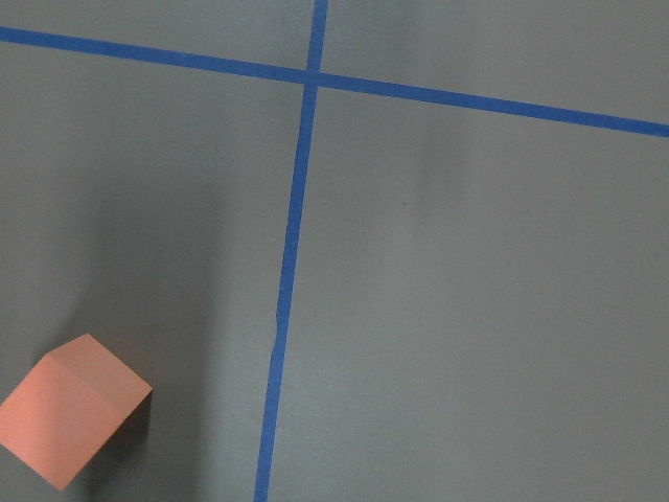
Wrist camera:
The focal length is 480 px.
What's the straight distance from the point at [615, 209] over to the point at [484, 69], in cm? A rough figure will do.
15 cm
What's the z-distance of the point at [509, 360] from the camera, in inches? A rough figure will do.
15 in
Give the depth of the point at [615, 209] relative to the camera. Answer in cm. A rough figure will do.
38 cm
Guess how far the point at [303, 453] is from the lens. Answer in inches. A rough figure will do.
14 in
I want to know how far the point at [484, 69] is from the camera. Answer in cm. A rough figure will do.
37 cm
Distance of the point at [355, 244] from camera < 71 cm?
yes
